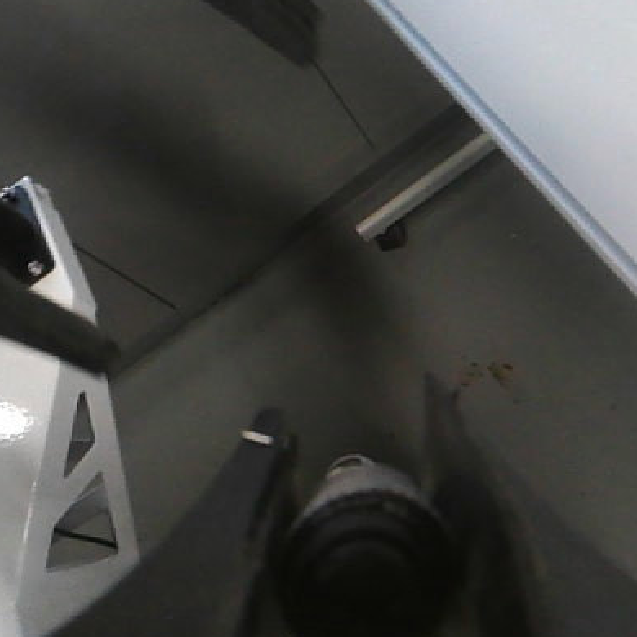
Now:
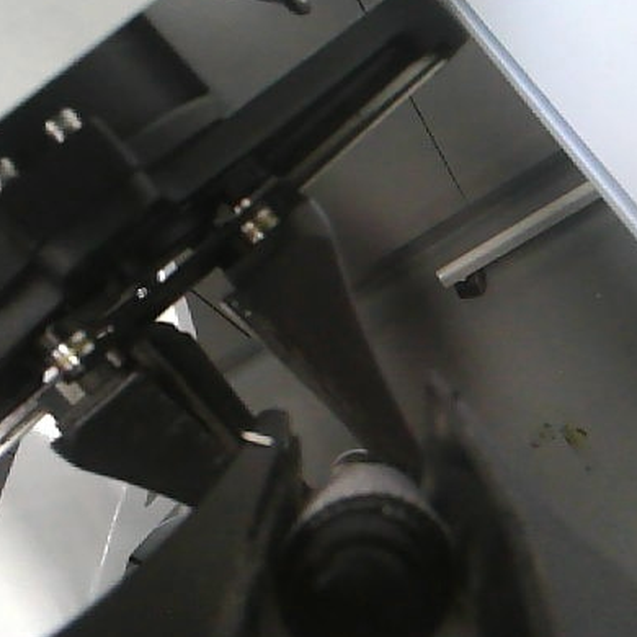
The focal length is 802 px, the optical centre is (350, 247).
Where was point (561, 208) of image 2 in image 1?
[469, 154]
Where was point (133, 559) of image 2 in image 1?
[57, 530]
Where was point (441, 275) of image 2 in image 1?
[361, 229]
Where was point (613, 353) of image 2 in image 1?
[530, 288]
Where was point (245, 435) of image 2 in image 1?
on the gripper
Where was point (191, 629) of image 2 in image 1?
on the gripper
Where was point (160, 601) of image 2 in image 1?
on the gripper
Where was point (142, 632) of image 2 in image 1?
on the gripper
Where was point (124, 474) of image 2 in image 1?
moved
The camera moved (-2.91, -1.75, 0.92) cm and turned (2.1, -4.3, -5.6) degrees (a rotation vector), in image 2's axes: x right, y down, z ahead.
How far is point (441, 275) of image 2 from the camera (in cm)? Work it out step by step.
In image 1: (361, 229)
Lens distortion: small
Without the rotation = (361, 229) rotated by (-2.1, 4.3, 5.6) degrees = (422, 262)
Shift in x = 422 - 441 = -19 px
Pixels from centre = 422 - 350 = 72 px
Depth = (focal length * move right - pixels from centre * move ahead) / shift = (802 * (-2.91) - 72 * 0.92) / (-19) = (-2333.82 - 66.24) / (-19) = -2400.06 / (-19) = 126.3 cm
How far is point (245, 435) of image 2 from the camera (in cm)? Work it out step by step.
In image 1: it moves with the camera, so can't triangulate
Depth by eye ≈ 15.8 cm
